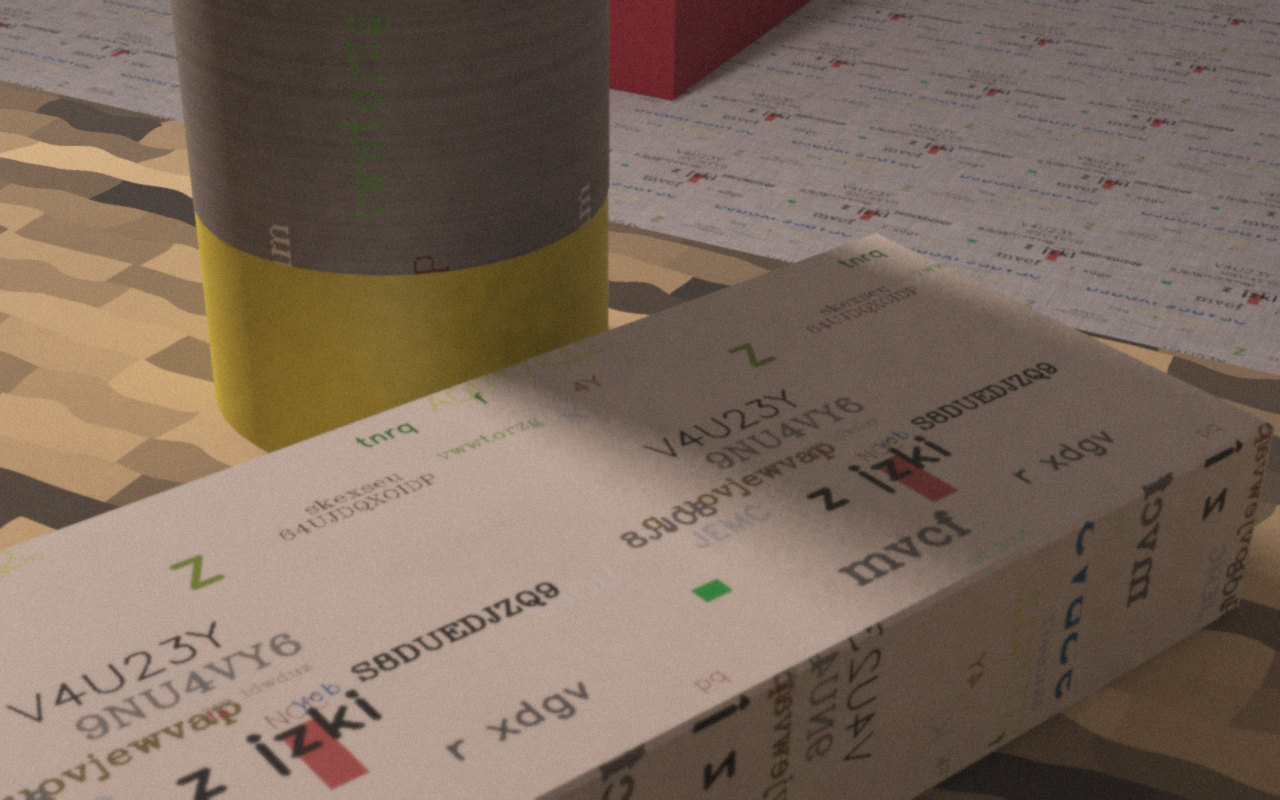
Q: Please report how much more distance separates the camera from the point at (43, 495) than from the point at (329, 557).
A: approximately 7.7cm
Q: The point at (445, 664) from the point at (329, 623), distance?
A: approximately 1.8cm
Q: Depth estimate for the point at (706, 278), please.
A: approximately 42.0cm
